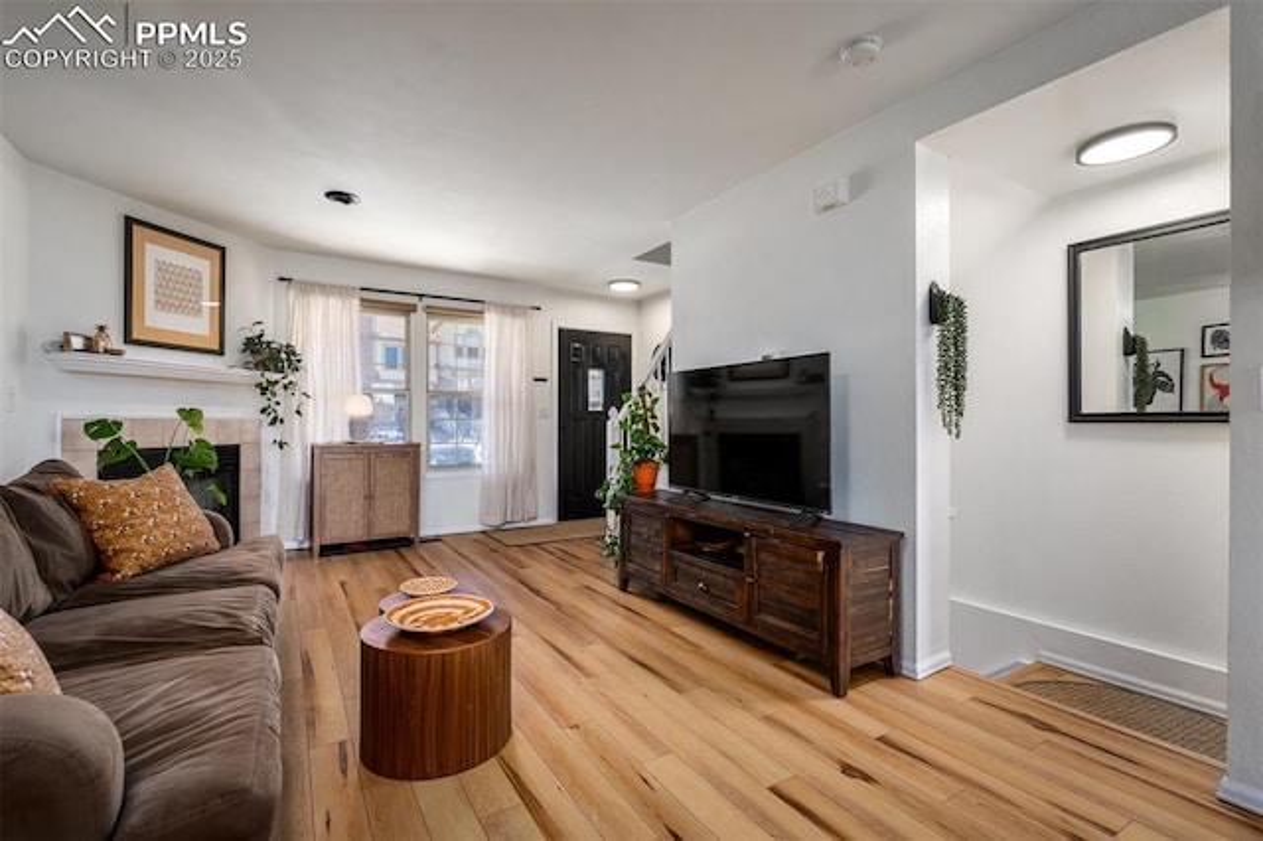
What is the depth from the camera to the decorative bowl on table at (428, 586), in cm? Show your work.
Edge pixels: (398, 589), (458, 583)
Actual size across the line of sight ≈ 22.8 cm
Size in pixels = sqrt((458 - 398)^2 + (589 - 583)^2) = 60 px
Focal length ≈ 560 px
Distance from the camera = focal length * actual size / size in pixels = 560 * 22.8 / 60 = 212.8 cm
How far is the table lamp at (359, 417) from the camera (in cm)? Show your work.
Edge pixels: (359, 393), (359, 442)
Actual size across the line of sight ≈ 40.5 cm
Size in pixels = 442 - 393 = 49 px
Distance from the camera = focal length * actual size / size in pixels = 560 * 40.5 / 49 = 462.9 cm
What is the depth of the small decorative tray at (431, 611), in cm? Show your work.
Edge pixels: (382, 618), (495, 607)
Actual size across the line of sight ≈ 39.3 cm
Size in pixels = sqrt((495 - 382)^2 + (618 - 607)^2) = 114 px
Distance from the camera = focal length * actual size / size in pixels = 560 * 39.3 / 114 = 193.1 cm
